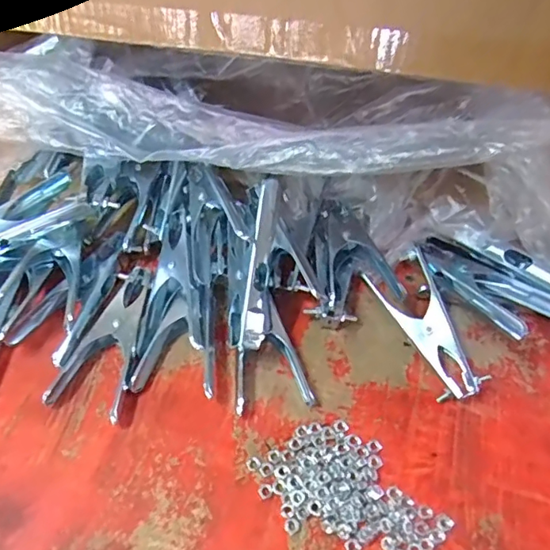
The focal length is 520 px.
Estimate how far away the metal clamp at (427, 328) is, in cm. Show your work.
Opposite edges: (415, 248), (487, 380)
True size ≈ 12.7 cm
Size in the image = √((487 - 415)² + (380 - 248)²) = 150 px
Depth = focal length × true size / size in the image = 520 × 12.7 / 150 = 44.0 cm
